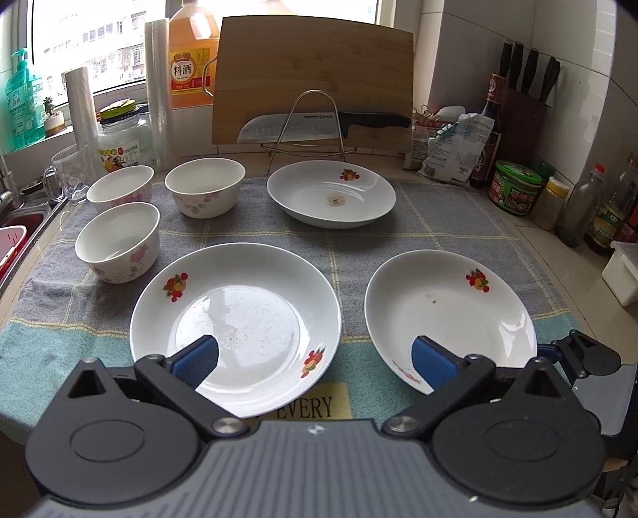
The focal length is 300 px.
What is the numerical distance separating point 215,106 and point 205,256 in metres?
0.303

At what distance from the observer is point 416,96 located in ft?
1.873

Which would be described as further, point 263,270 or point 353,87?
point 353,87

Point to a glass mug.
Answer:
[72,175]

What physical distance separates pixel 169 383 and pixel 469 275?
31.4cm

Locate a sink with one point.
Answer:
(33, 220)

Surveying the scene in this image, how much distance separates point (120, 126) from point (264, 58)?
10.89 inches

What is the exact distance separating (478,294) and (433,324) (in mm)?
75

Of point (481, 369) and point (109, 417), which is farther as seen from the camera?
point (481, 369)

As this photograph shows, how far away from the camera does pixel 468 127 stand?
45.9 centimetres

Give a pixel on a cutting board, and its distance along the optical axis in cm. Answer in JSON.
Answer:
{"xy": [315, 76], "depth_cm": 43.0}

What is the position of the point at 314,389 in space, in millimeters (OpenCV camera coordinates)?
(-2, 97, 220)

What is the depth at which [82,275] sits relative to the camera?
0.279 m

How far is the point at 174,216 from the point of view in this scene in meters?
0.369

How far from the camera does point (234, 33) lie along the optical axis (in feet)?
1.255

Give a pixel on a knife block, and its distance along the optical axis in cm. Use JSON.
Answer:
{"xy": [522, 108], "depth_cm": 42.9}

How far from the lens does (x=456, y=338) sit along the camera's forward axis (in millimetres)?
258

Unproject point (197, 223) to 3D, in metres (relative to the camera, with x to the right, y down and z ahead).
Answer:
(-0.159, -0.056, 0.371)

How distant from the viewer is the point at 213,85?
18.18 inches

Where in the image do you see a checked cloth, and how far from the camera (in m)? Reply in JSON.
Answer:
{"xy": [439, 207], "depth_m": 0.451}

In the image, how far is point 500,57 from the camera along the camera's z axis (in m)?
0.437

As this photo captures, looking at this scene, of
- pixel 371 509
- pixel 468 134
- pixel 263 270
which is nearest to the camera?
pixel 371 509
